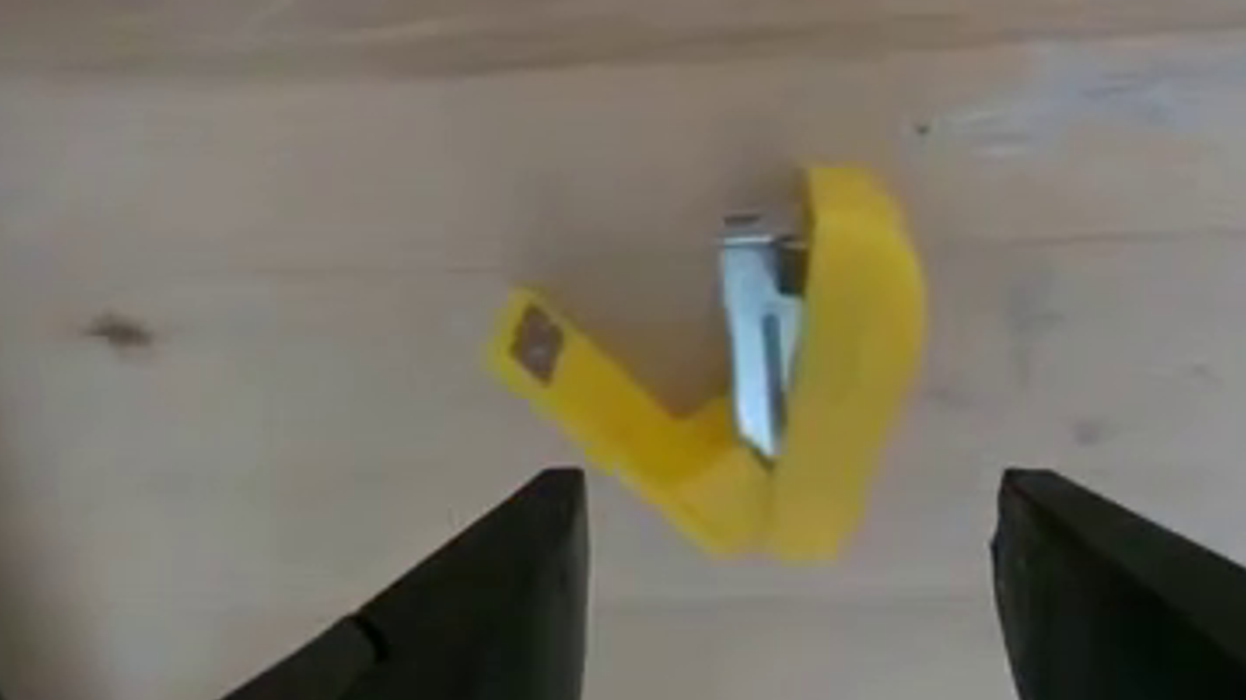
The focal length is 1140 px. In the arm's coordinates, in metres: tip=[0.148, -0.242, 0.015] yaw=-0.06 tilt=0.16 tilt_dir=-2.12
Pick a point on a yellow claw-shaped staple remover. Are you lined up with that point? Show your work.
Yellow claw-shaped staple remover: at (771, 379)
Where the gripper would land: (782, 459)
Error right in the image ≈ -0.001 m
Error up in the image ≈ 0.008 m
Image right, in the arm's axes = (cos(yaw), sin(yaw)) = (cos(-0.06), sin(-0.06)) = (0.998, -0.060)
Image up, in the arm's axes = (-sin(yaw), cos(yaw)) = (0.060, 0.998)
Move = error right × image right + error up × image up = -0.001 × (0.998, -0.060) + 0.008 × (0.060, 0.998) = (-0.001, 0.008) m
Goal = tip + move = (0.148, -0.242) + (-0.001, 0.008) = (0.147, -0.234) m
Length of the move = √((-0.001)² + 0.008²) = 0.008 m
Lined up (within 0.02 m)? 0.008 < 0.02, so yes
